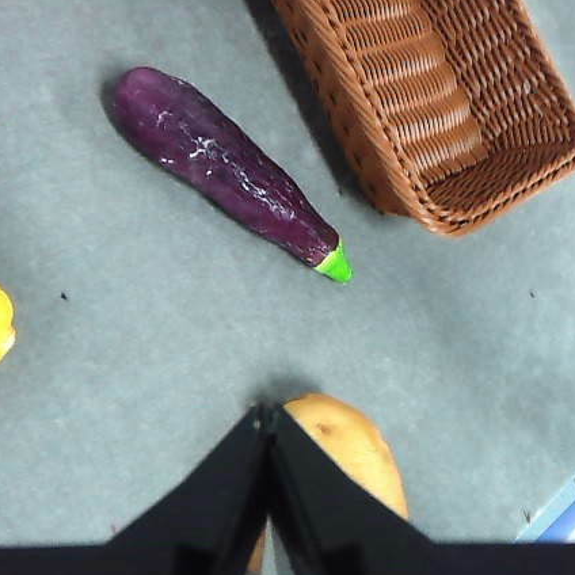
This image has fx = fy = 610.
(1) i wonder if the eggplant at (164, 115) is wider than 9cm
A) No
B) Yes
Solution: A
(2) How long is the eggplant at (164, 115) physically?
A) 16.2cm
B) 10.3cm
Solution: A
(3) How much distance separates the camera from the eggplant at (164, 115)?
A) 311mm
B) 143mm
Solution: A
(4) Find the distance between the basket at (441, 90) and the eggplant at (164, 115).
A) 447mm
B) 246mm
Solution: B
